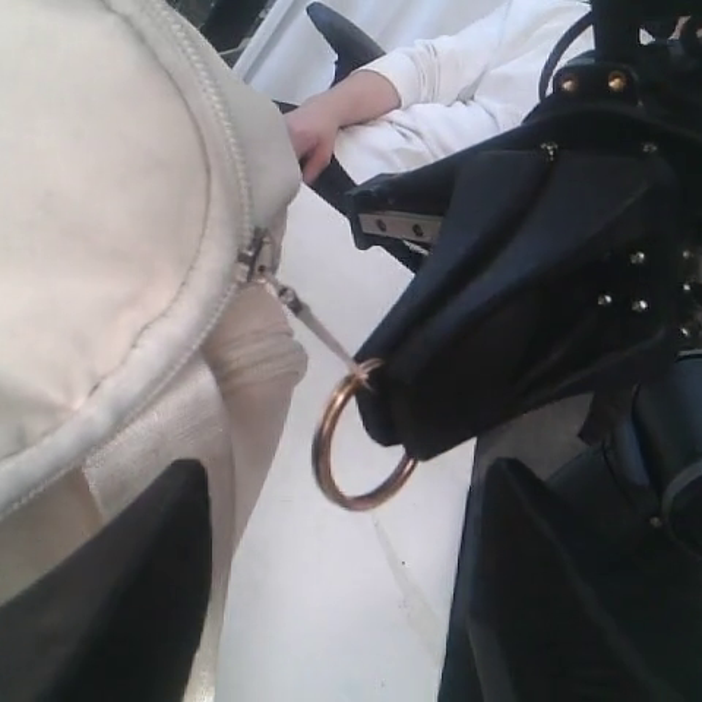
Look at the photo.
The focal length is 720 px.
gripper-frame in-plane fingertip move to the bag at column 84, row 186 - left by 5.4 cm / up by 4.5 cm
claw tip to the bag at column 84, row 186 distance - 8.5 cm
